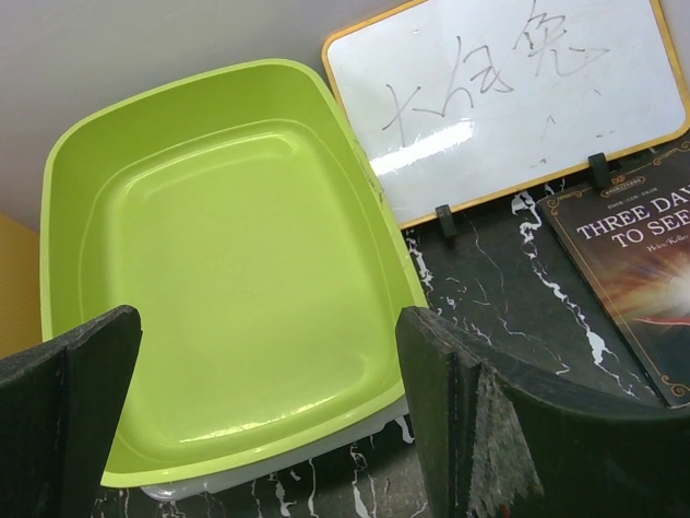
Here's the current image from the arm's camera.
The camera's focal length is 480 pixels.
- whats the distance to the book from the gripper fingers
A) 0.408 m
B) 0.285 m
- A)
